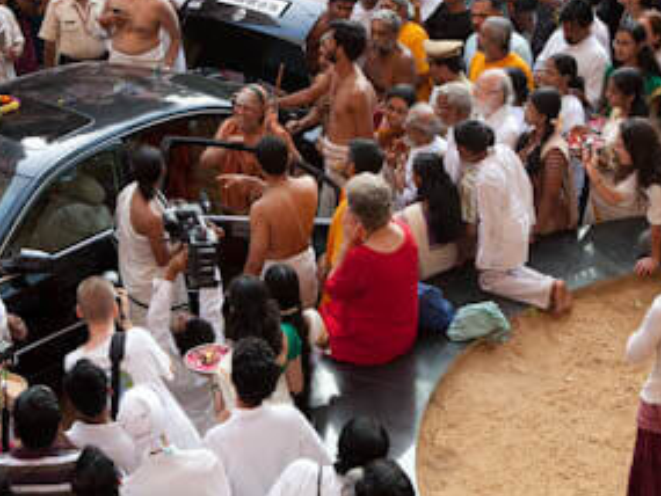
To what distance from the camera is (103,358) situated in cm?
518

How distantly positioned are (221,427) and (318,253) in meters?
3.36

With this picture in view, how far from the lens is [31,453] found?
4537 millimetres

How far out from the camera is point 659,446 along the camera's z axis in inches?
203

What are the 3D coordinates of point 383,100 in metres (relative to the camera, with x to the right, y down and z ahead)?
(0.34, -0.96, 8.16)

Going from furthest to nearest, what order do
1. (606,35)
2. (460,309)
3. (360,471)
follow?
(606,35) > (460,309) > (360,471)

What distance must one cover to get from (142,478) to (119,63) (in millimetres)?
4491

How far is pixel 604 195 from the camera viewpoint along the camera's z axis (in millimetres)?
7314

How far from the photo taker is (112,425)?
4.73 metres

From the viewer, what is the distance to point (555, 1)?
9888 millimetres

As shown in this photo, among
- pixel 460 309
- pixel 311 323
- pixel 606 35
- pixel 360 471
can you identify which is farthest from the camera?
pixel 606 35

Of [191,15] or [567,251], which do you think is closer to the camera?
[567,251]

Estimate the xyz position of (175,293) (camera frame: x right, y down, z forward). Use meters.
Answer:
(-0.84, 0.24, 6.73)

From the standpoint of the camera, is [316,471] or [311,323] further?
[311,323]

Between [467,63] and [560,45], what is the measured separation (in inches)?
28.0

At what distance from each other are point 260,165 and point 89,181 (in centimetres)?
104

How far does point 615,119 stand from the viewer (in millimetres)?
7776

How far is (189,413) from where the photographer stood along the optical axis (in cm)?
590

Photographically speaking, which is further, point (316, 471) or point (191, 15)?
point (191, 15)

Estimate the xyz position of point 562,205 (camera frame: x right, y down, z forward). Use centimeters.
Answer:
(145, -27, 800)

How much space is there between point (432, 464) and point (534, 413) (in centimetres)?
74

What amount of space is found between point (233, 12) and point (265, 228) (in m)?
3.51

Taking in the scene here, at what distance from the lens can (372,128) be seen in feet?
26.4
